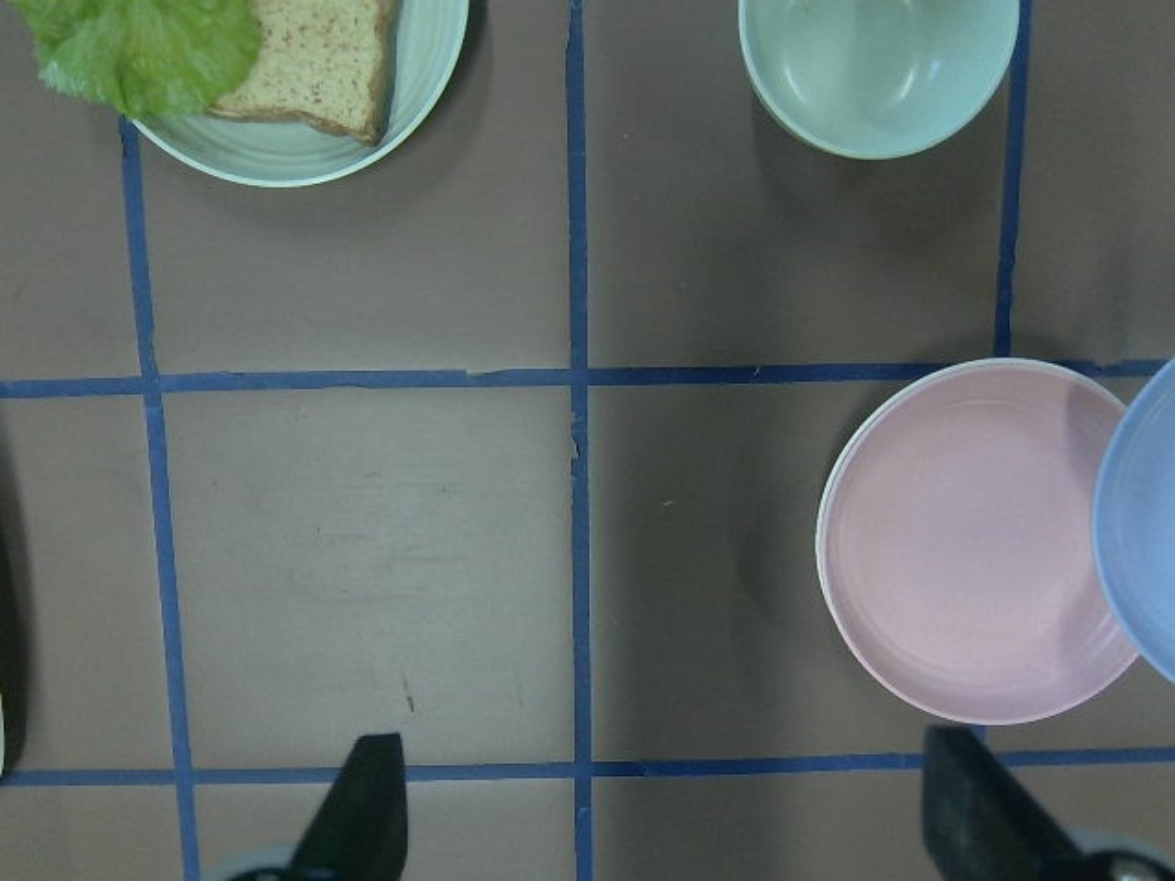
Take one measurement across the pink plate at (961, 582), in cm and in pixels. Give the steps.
Actual size: about 20.3 cm
Edges: (965, 363), (981, 721)
Size in pixels = sqrt((981 - 965)^2 + (721 - 363)^2) = 358 px
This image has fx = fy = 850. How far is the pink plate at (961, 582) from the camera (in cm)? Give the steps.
Distance from the camera = focal length * actual size / size in pixels = 850 * 20.3 / 358 = 48.2 cm
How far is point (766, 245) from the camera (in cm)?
47.7
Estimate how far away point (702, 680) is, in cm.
51.3
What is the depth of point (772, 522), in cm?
50.0
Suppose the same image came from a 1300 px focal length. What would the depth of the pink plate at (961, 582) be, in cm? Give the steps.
Distance from the camera = focal length * actual size / size in pixels = 1300 * 20.3 / 358 = 73.7 cm
